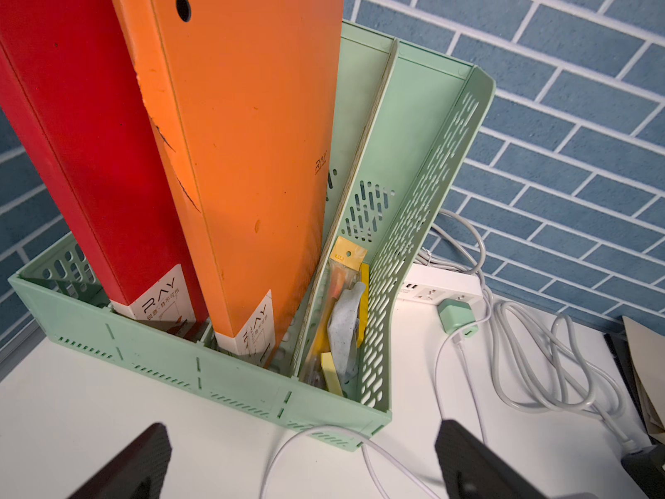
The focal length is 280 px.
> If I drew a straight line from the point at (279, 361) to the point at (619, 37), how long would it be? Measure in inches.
19.5 inches
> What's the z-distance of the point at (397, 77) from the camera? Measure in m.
0.314 metres
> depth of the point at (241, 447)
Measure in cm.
24.4 centimetres
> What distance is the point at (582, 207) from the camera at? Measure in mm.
459 millimetres
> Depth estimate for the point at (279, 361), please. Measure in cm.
31.1 centimetres
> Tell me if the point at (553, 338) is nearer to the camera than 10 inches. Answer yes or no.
No
